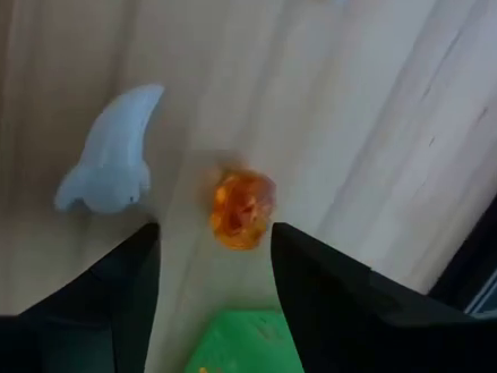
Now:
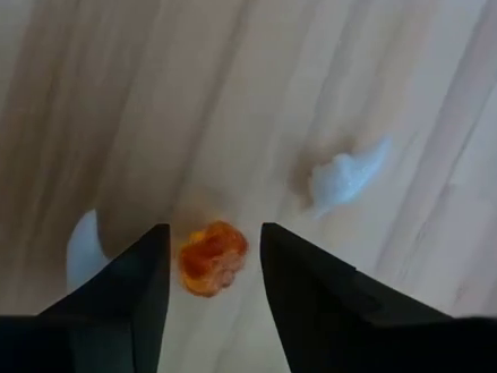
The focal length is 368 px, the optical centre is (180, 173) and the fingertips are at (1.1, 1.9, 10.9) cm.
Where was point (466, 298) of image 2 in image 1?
[486, 121]
